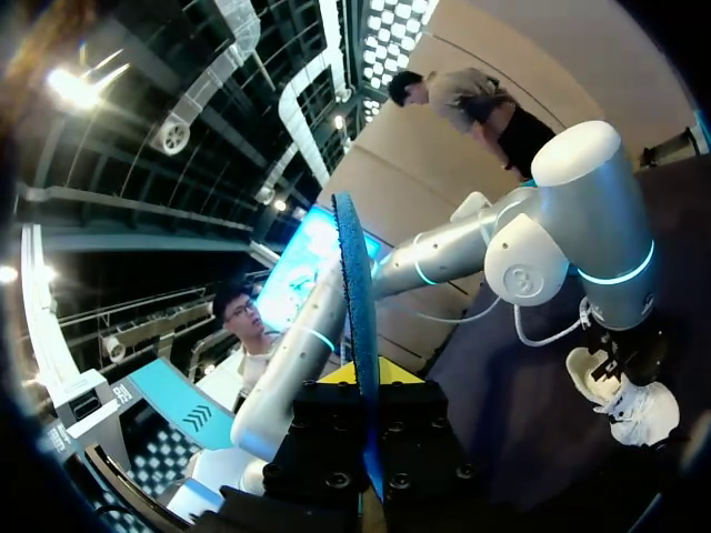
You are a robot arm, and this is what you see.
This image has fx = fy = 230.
[INFO] farther object (the spot at pixel (450,355) | the spot at pixel (174,319)): The spot at pixel (174,319)
[INFO] estimated depth of the spot at pixel (260,239): 6.80 m
[INFO] more distant of the spot at pixel (252,252) / the spot at pixel (176,334): The spot at pixel (252,252)
[INFO] depth at the spot at pixel (507,451): 0.35 m
